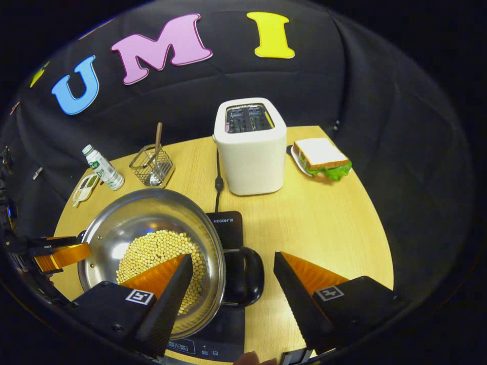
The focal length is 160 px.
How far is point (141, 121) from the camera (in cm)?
59.3
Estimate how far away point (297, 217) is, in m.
0.295
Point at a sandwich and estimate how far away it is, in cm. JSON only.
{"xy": [322, 160], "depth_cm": 30.2}
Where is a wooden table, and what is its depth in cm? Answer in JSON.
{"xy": [337, 223], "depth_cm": 26.3}
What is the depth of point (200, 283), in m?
0.183
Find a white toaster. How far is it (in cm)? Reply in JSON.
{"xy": [251, 147], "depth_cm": 23.7}
